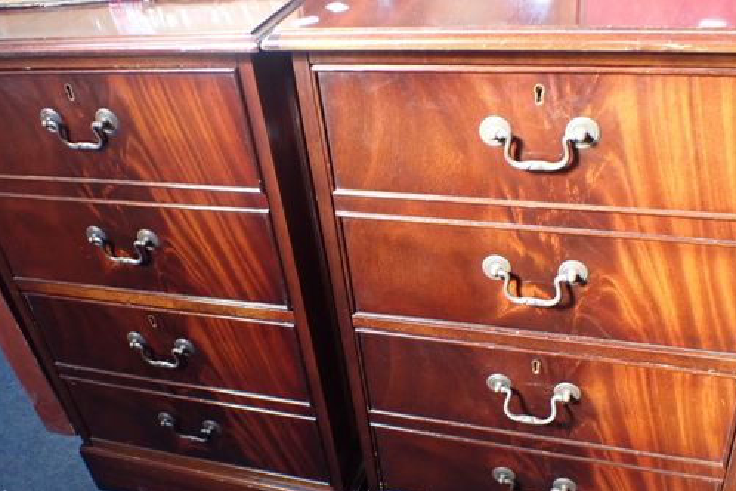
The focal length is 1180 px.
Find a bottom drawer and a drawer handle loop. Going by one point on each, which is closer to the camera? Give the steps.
Bottom drawer: at (538, 473), depth ≈ 147.1 cm
Drawer handle loop: at (569, 142), depth ≈ 118.8 cm
Compare the depths: 118.8 < 147.1
Closer to the camera: drawer handle loop
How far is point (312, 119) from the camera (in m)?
1.264
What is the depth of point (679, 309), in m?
1.263
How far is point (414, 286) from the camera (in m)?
1.352
